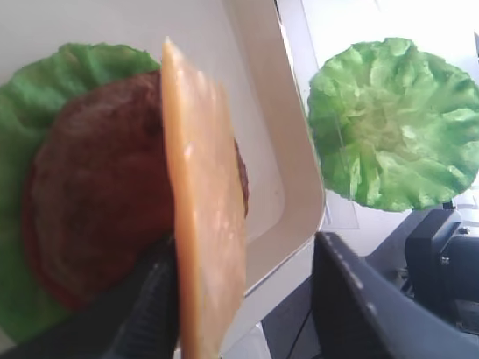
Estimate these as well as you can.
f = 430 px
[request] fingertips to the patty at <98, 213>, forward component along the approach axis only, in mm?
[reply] ~21 mm
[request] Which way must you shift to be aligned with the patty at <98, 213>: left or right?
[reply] left
